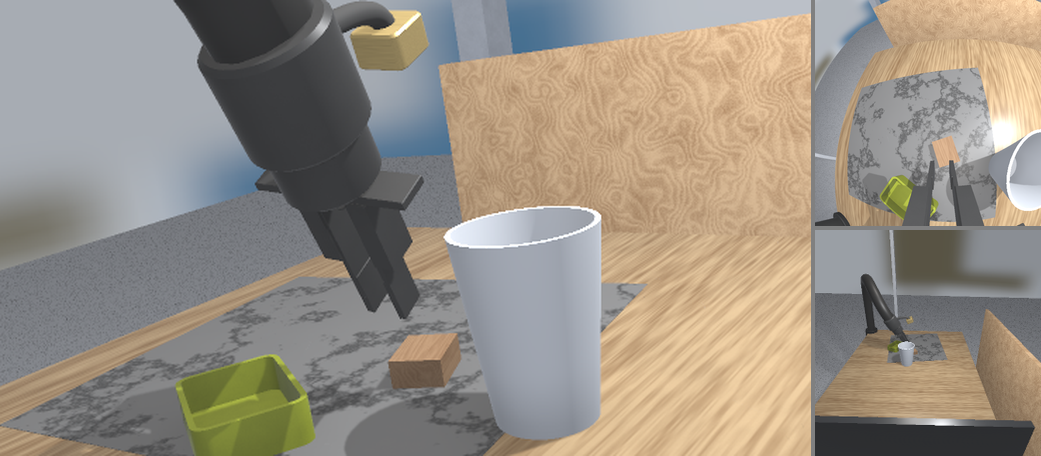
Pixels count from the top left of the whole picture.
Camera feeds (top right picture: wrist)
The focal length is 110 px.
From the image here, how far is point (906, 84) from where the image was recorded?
0.28m

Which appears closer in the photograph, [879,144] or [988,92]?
[988,92]

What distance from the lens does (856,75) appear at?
5.239 feet

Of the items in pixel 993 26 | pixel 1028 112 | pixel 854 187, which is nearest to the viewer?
pixel 1028 112

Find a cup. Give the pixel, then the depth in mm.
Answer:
[1030, 169], 101 mm

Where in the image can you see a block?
[945,151]

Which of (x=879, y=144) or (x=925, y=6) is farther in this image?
(x=925, y=6)

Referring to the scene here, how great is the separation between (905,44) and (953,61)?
1.321 ft

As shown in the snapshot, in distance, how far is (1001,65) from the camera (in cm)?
23.4

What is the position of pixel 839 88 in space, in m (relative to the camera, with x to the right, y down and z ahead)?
(-1.753, -0.469, 1.678)

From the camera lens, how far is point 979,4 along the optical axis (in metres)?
0.26

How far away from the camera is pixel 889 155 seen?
22.2 centimetres

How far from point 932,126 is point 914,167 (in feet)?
0.29

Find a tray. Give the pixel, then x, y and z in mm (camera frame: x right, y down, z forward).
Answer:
[901,195], at (-60, 167, 179)

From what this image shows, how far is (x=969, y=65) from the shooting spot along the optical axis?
0.845 ft

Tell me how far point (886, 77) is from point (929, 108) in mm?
184

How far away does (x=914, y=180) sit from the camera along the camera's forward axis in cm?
18.9

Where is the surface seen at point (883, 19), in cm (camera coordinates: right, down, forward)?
(-23.8, -45.1, 38.3)

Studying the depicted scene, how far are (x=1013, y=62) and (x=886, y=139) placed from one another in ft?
1.28

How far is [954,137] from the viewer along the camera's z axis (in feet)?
0.66
